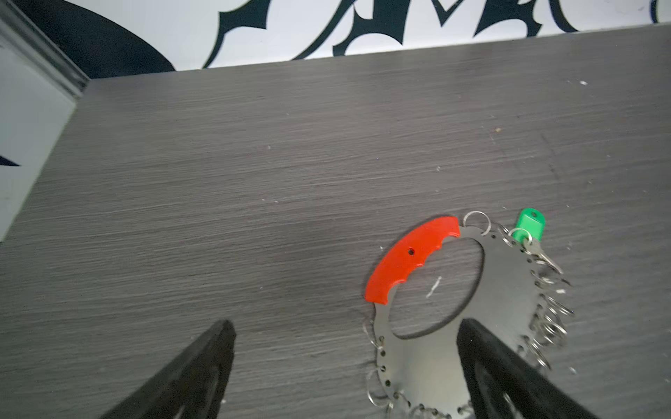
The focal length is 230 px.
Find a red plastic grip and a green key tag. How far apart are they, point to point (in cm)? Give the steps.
Red plastic grip: pixel (406, 256), depth ≈ 21.8 cm
Green key tag: pixel (532, 220), depth ≈ 23.4 cm
Offset in the image plane ≈ 13.3 cm
Depth offset = 23.4 − 21.8 = 1.6 cm
Straight-line distance = √(offset in the image plane² + depth offset²) = √(13.3² + 1.6²) = 13.4 cm
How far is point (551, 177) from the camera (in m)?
0.257
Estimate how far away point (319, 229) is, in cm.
23.5
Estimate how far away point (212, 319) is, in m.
0.199
